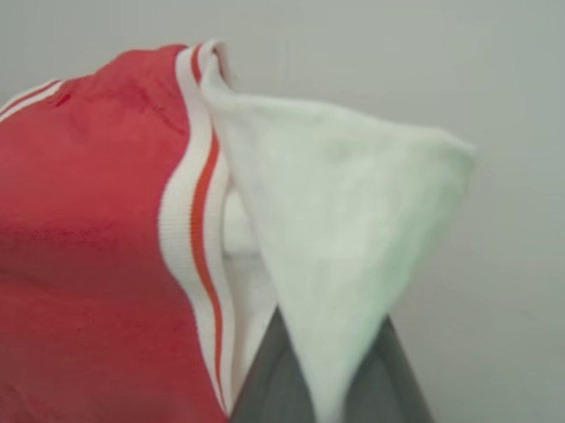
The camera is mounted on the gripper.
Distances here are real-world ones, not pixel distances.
The estimated distance from point (301,80) to point (381,10) is 5.9 cm.
The camera is separated from point (301,80) by 25.6 cm.
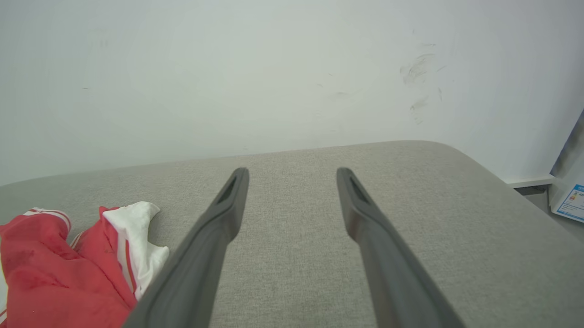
The estimated distance from the pale wall seen at (274,68) to the garment seen at (45,273) is 50.7 cm.
The camera is separated from point (245,270) by 22.8 cm.
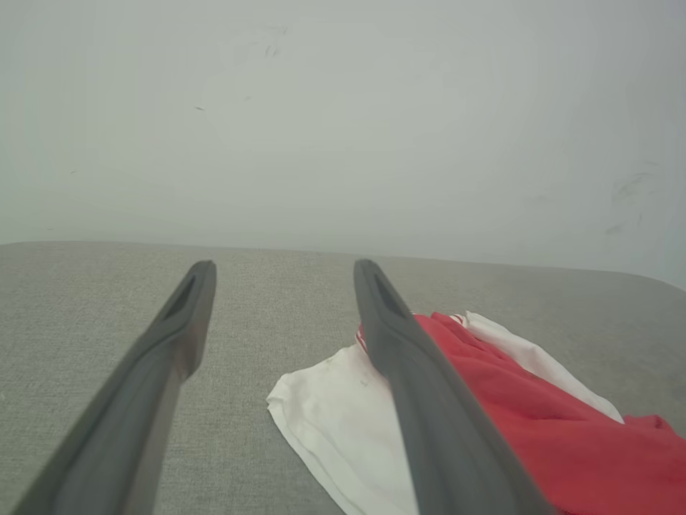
The estimated distance from the garment seen at (527,415) to point (202,115) is 54.5 cm.
The camera is separated from the garment seen at (527,415) by 24.8 cm.
